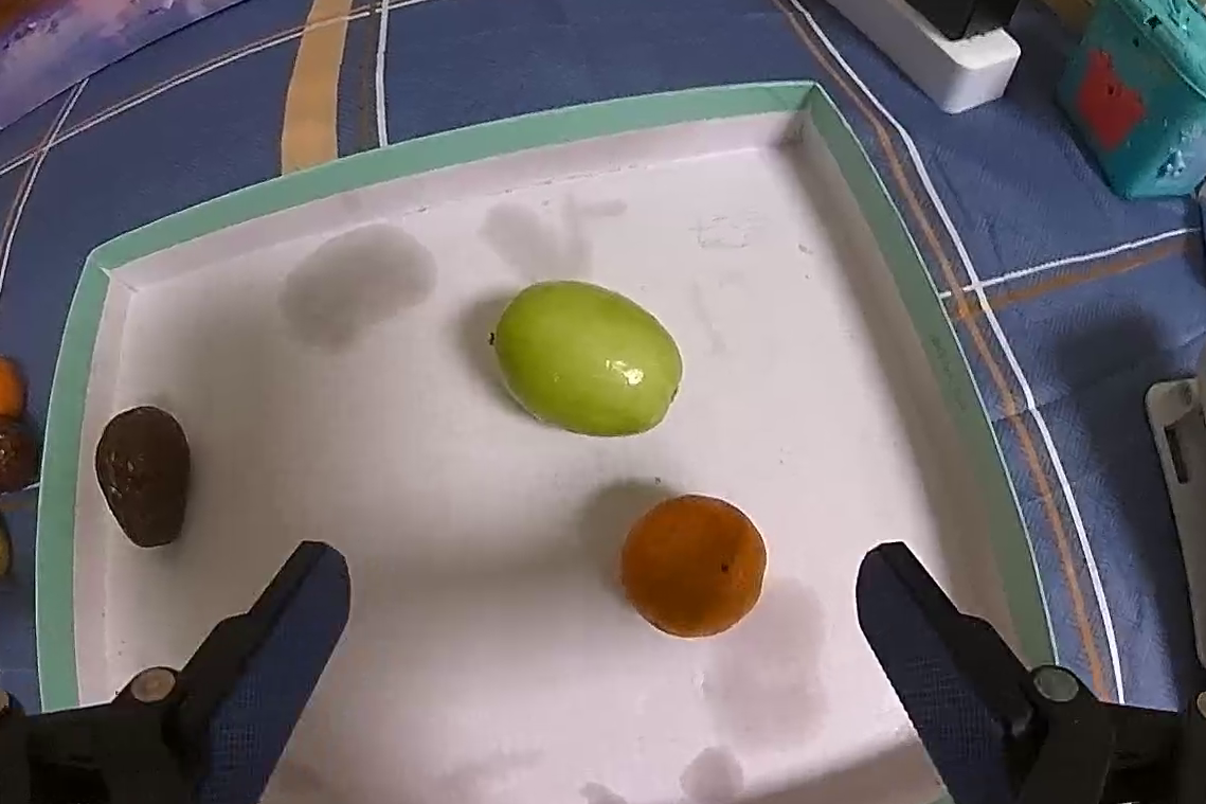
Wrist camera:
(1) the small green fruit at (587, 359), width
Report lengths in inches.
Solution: 1.9 inches
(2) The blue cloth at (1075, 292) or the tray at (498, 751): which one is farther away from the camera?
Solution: the blue cloth
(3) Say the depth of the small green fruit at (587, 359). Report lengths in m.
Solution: 0.156 metres
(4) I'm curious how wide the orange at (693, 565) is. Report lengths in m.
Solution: 0.034 metres
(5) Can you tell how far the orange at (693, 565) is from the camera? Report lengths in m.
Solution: 0.140 metres
